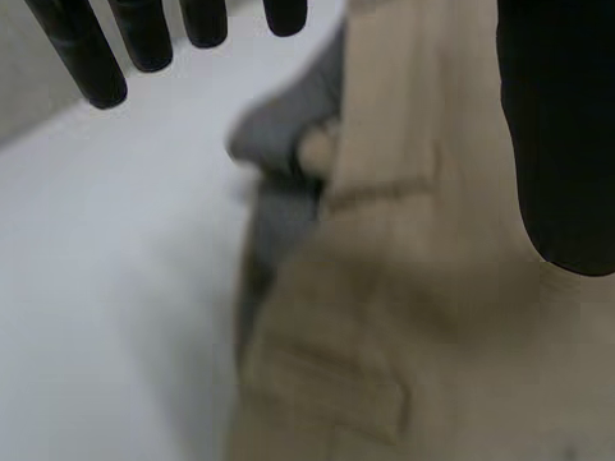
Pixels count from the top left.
**What's the depth to point <33, 42>?
A: 54.9cm B: 78.0cm C: 110.8cm**
A

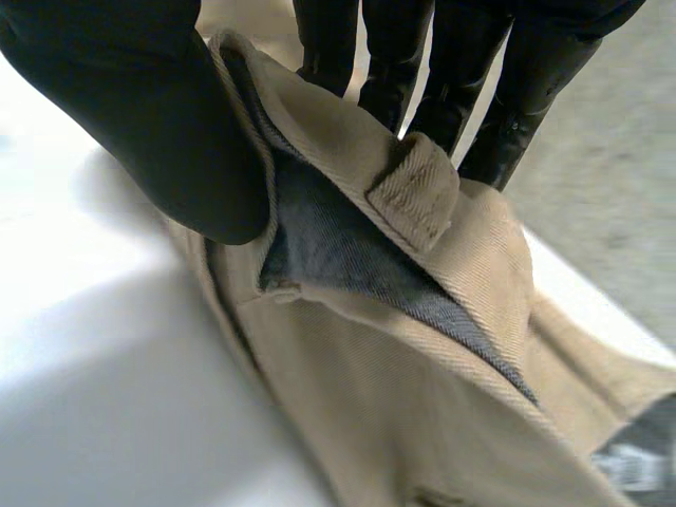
**What's the depth to point <576, 297>?
A: 28.3cm B: 56.4cm**
B

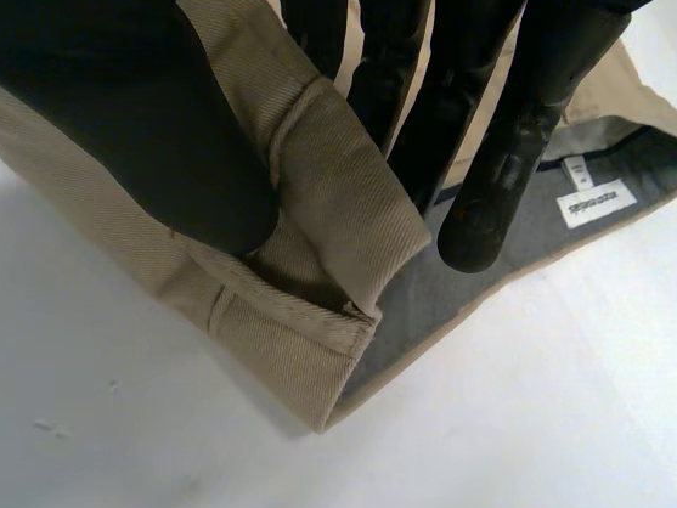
**What's the depth to point <11, 259>?
A: 4.0cm B: 6.8cm C: 11.6cm D: 19.7cm**
C

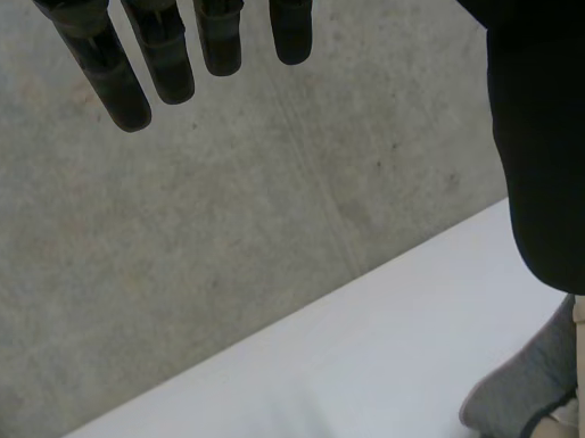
**What's the depth to point <132, 171>?
A: 123.5cm B: 247.6cm C: 61.6cm D: 30.8cm**
C

